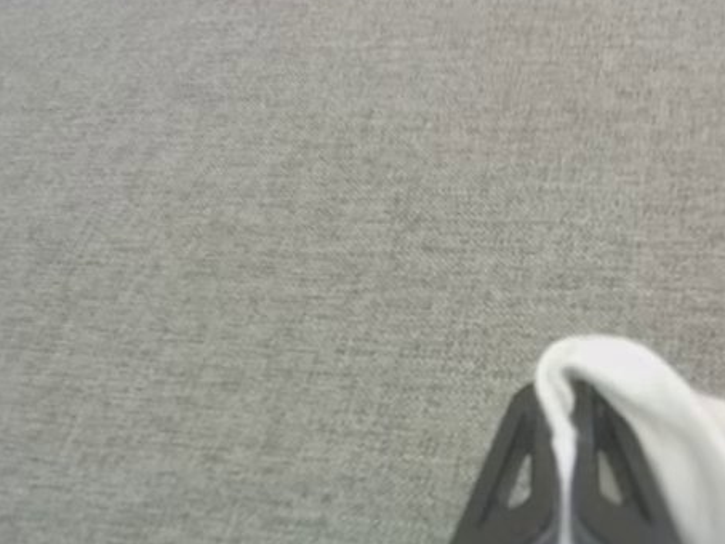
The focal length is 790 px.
Which of point (664, 269) or point (322, 221) is the shorter distance from the camera? Answer in a sentence.
Answer: When point (664, 269) and point (322, 221) are compared by distance to the camera, the closer is point (664, 269).
Which of point (596, 87) or point (167, 55) is the shorter distance from the camera? Answer in a sentence.
Answer: When point (596, 87) and point (167, 55) are compared by distance to the camera, the closer is point (596, 87).
Which of point (188, 431) or point (120, 24) is the shorter distance from the camera? Answer in a sentence.
Answer: When point (188, 431) and point (120, 24) are compared by distance to the camera, the closer is point (188, 431).
What's the range from the camera to point (332, 434)? Answer in a sentence.
Answer: The distance between the camera and point (332, 434) comes out to 12.8 cm.
Give an estimate of the distance between point (664, 269) and point (188, 431). Answer in a sentence.
Answer: The direct distance between point (664, 269) and point (188, 431) works out to 8.5 cm.
